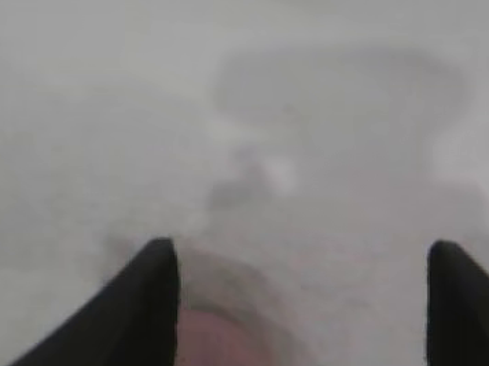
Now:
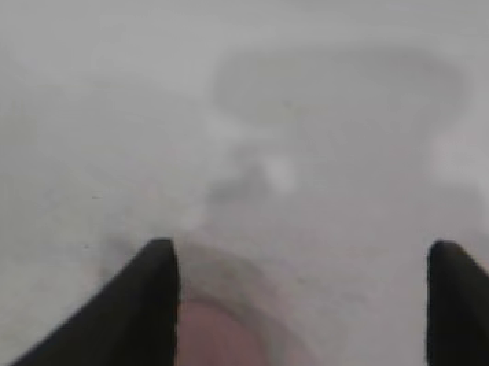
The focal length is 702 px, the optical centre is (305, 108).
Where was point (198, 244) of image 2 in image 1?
[201, 251]
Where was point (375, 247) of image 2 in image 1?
[377, 250]
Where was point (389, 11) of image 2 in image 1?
[387, 14]
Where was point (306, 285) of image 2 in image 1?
[309, 289]
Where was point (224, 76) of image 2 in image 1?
[223, 81]
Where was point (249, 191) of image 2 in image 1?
[250, 195]
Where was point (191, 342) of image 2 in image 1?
[194, 347]
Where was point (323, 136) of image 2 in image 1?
[323, 139]
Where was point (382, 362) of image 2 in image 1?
[385, 365]
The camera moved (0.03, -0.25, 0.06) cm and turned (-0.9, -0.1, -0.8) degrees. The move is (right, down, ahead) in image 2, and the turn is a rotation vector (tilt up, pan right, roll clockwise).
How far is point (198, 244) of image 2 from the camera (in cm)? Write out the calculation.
Same point in image 1: (201, 251)
Lens distortion: small
Corrected for the turn = (201, 251) rotated by (0.9, 0.1, 0.8) degrees = (201, 238)
Shift in y = 238 − 244 = -6 px, too small to triangulate
Estimated depth ≈ 23.8 cm
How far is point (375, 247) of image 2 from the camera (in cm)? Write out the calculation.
Same point in image 1: (377, 250)
Lens distortion: small
Corrected for the turn = (377, 250) rotated by (0.9, 0.1, 0.8) degrees = (376, 240)
Shift in y = 240 − 247 = -7 px, too small to triangulate
Estimated depth ≈ 23.4 cm
